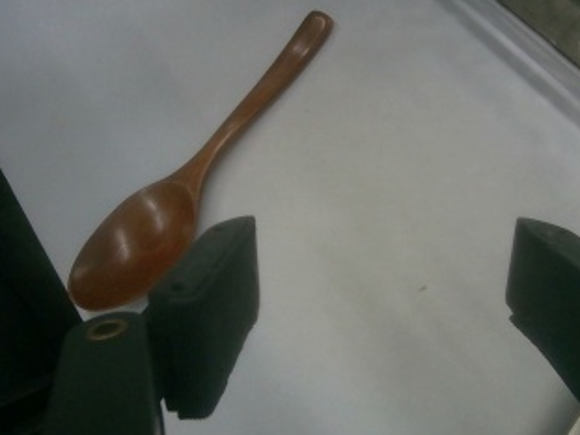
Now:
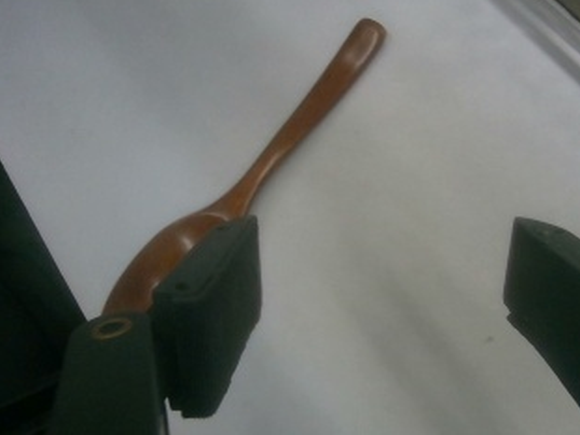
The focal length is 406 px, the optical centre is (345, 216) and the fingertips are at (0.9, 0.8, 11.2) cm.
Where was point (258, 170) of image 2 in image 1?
[215, 143]
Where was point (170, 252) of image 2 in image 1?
[136, 217]
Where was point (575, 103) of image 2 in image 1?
[503, 80]
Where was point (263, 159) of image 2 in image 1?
[220, 133]
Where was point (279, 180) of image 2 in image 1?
[235, 152]
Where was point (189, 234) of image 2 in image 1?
[153, 199]
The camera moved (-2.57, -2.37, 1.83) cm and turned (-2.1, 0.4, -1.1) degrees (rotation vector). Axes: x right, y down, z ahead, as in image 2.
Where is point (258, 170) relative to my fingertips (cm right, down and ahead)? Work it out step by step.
In image 1: (215, 143)
Lens distortion: small
Corrected for the turn = (215, 143) rotated by (2.1, -0.4, 1.1) degrees = (212, 125)
Parallax in x = 212 - 258 = -46 px
Pixels from centre = 212 - 345 = -133 px
Depth = (focal length · move right - pixels from centre · move ahead) / parallax = (406 · (-2.57) - (-133) · 1.83) / (-46) = (-1043.42 - (-243.39)) / (-46) = -800.03 / (-46) = 17.4 cm
Right of the camera = (x - centre x) · depth / focal length = (258 - 345) · 17.4 / 406 = -3.7 cm
Down from the camera = (y - centre y) · depth / focal length = (170 - 216) · 17.4 / 406 = -2.0 cm
Offset = (right, down, depth) - fingertips = (-3.7, -2.0, 17.4) - (0.9, 0.8, 11.2) = (-4.6, -2.8, 6.2) cm
Between the fingers? no
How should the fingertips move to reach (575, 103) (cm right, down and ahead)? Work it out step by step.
In image 1: (503, 80)
Lens distortion: small
Corrected for the turn = (503, 80) rotated by (2.1, -0.4, 1.1) degrees = (505, 67)
Parallax in x = 505 - 575 = -70 px
Pixels from centre = 505 - 345 = 160 px
Depth = (focal length · move right - pixels from centre · move ahead) / parallax = (406 · (-2.57) - 160 · 1.83) / (-70) = (-1043.42 - 292.8) / (-70) = -1336.22 / (-70) = 19.1 cm
Right of the camera = (x - centre x) · depth / focal length = (575 - 345) · 19.1 / 406 = 10.8 cm
Down from the camera = (y - centre y) · depth / focal length = (103 - 216) · 19.1 / 406 = -5.3 cm
Offset = (right, down, depth) - fingertips = (10.8, -5.3, 19.1) - (0.9, 0.8, 11.2) = (9.9, -6.1, 7.9) cm
Between the fingers? no
